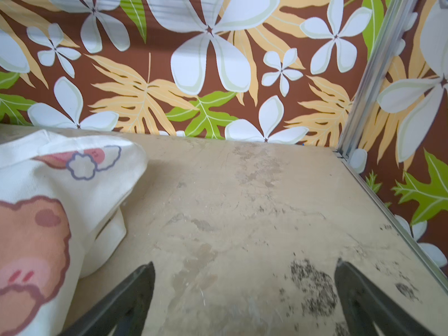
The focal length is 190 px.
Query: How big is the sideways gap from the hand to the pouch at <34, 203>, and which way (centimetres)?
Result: Left 16.2 centimetres
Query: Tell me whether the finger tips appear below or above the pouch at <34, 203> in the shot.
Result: Below
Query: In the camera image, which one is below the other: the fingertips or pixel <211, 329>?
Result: Pixel <211, 329>
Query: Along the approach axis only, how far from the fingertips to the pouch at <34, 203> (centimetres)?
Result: Roughly 5.3 centimetres
